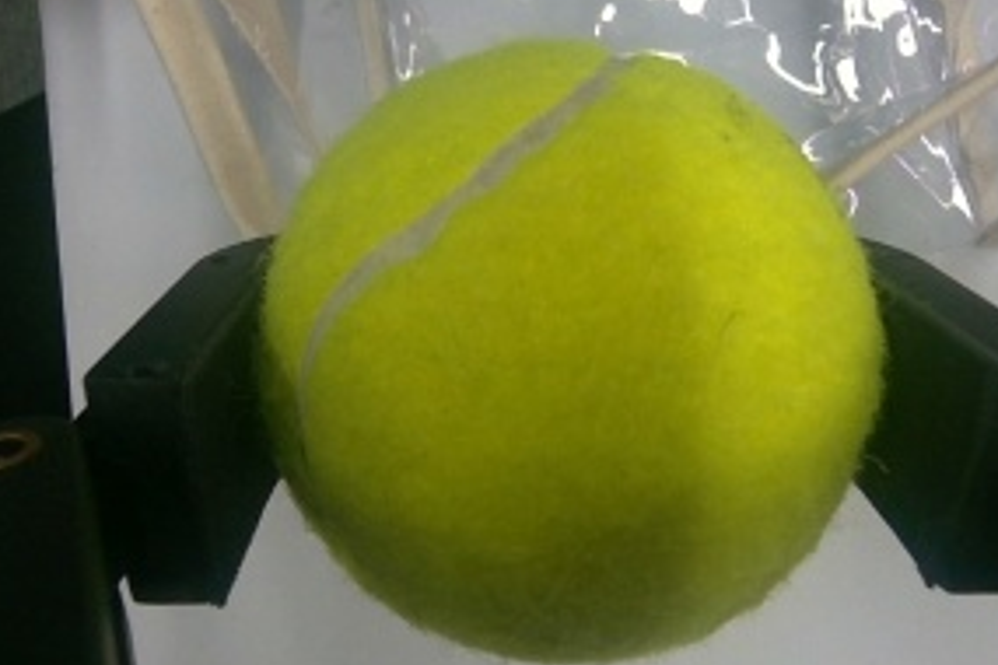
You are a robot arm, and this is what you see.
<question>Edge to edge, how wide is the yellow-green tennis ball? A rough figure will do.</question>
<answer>65 mm.</answer>
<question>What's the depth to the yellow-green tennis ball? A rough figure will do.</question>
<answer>68 mm.</answer>
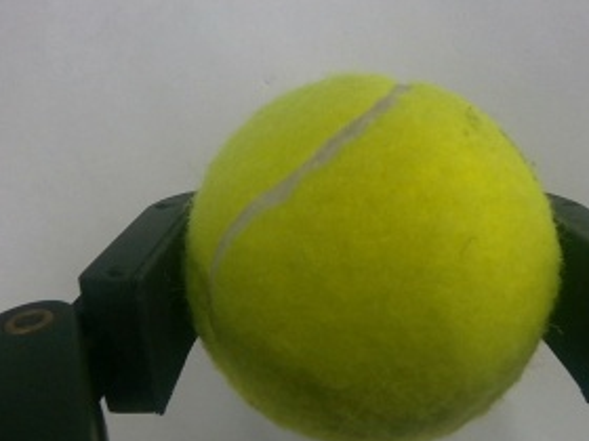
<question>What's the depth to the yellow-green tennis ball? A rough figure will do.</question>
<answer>67 mm.</answer>
